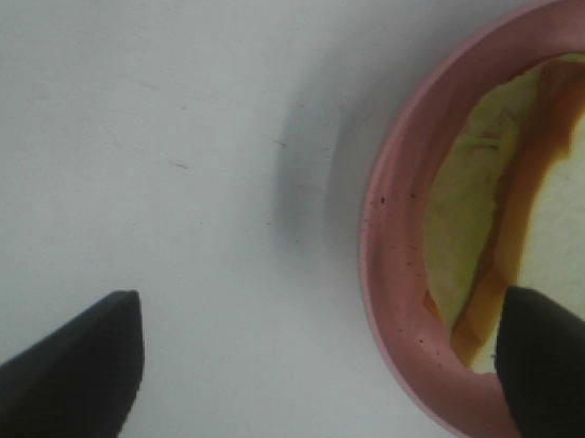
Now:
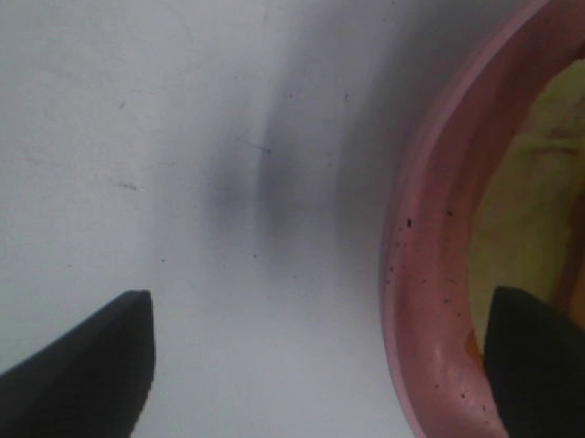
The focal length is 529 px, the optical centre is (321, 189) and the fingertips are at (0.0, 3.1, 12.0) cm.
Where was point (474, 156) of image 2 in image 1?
[430, 150]
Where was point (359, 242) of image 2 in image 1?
[346, 217]
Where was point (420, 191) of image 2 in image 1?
[391, 176]
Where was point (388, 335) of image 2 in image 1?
[364, 286]
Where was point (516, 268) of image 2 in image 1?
[457, 232]
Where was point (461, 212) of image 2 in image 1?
[420, 194]
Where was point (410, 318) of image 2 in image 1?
[382, 275]
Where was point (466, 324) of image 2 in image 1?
[423, 283]
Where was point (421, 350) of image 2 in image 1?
[389, 301]
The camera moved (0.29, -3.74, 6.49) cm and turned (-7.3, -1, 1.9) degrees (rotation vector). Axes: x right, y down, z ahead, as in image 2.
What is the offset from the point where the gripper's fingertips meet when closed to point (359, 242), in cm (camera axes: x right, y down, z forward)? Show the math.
Same point in image 1: (346, 217)
Lens distortion: small
Corrected for the turn = (346, 217) rotated by (7.3, 1, -1.9) degrees = (355, 149)
Shift in y = 149 - 242 = -93 px
Pixels from centre = 149 - 189 = -40 px
Depth = (focal length * move down - pixels from centre * move ahead) / shift = (529 * (-3.74) - (-40) * 6.49) / (-93) = (-1978.46 - (-259.6)) / (-93) = -1718.86 / (-93) = 18.5 cm
Right of the camera = (x - centre x) * depth / focal length = (359 - 321) * 18.5 / 529 = 1.3 cm
Down from the camera = (y - centre y) * depth / focal length = (242 - 189) * 18.5 / 529 = 1.9 cm
From the fingertips = (right, down, depth) - fingertips = (1.3, 1.9, 18.5) - (0.0, 3.1, 12.0) = (1.3, -1.2, 6.5) cm
Would the fingertips close on that exact spot? no
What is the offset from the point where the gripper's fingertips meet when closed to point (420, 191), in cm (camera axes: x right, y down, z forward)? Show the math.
Same point in image 1: (391, 176)
Lens distortion: small
Corrected for the turn = (391, 176) rotated by (7.3, 1, -1.9) degrees = (400, 105)
Shift in y = 105 - 191 = -86 px
Pixels from centre = 105 - 189 = -84 px
Depth = (focal length * move down - pixels from centre * move ahead) / shift = (529 * (-3.74) - (-84) * 6.49) / (-86) = (-1978.46 - (-545.16)) / (-86) = -1433.3 / (-86) = 16.7 cm
Right of the camera = (x - centre x) * depth / focal length = (420 - 321) * 16.7 / 529 = 3.1 cm
Down from the camera = (y - centre y) * depth / focal length = (191 - 189) * 16.7 / 529 = 0.1 cm
From the fingertips = (right, down, depth) - fingertips = (3.1, 0.1, 16.7) - (0.0, 3.1, 12.0) = (3.1, -3.0, 4.7) cm
Would the fingertips close on that exact spot? no
